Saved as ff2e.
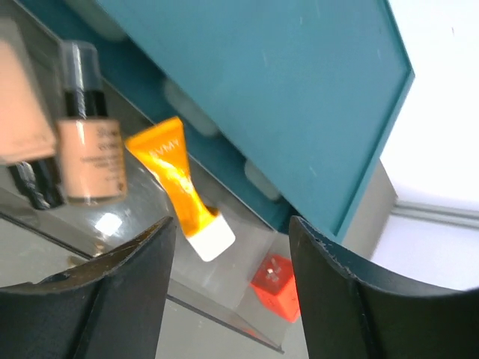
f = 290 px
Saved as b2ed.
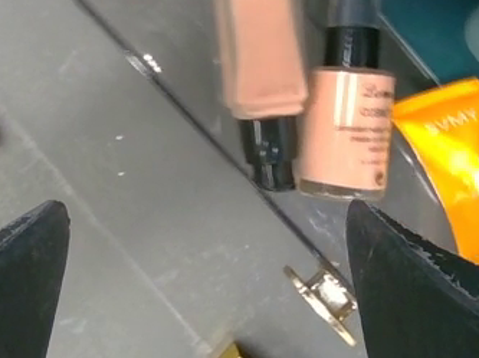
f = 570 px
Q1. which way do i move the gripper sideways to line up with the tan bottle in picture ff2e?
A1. left

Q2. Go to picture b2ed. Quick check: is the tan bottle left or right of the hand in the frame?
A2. right

